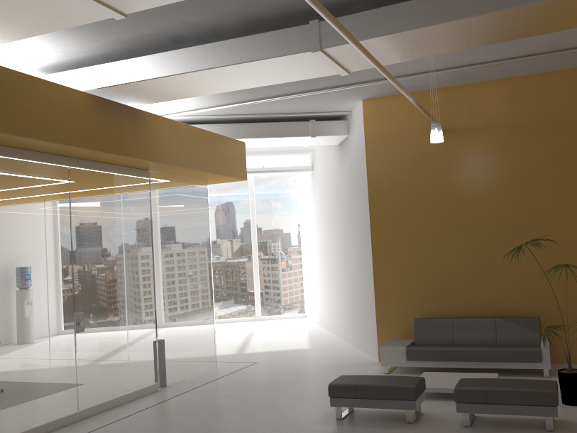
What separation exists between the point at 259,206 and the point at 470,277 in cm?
946

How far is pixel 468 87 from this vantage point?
33.6 ft

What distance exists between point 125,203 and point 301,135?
164 inches

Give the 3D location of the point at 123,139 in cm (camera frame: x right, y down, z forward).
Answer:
(-215, -100, 817)

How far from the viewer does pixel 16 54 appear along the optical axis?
762 cm

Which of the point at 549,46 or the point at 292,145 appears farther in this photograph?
the point at 292,145

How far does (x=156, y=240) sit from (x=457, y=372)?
494 cm

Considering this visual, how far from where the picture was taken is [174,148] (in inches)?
366

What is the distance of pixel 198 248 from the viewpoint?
1064cm

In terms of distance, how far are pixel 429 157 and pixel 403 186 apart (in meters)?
0.64

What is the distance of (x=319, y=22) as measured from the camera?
658 cm

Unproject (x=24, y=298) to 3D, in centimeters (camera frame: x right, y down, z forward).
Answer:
(-299, 93, 711)

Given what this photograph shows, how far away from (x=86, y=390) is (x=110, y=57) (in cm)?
420

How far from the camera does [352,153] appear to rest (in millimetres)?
11842

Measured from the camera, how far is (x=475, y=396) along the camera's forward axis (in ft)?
21.3

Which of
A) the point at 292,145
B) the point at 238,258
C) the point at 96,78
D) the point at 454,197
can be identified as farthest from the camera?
the point at 238,258

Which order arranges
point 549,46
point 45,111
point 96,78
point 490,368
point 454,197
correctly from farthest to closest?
point 454,197, point 490,368, point 549,46, point 96,78, point 45,111

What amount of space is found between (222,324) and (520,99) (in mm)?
11112

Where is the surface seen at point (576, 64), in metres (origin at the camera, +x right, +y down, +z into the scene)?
(4.31, -2.28, 9.45)

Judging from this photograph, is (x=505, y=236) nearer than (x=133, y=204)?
No

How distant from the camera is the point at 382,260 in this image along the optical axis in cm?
1069

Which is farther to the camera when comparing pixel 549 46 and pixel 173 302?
pixel 173 302

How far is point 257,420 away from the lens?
729 centimetres
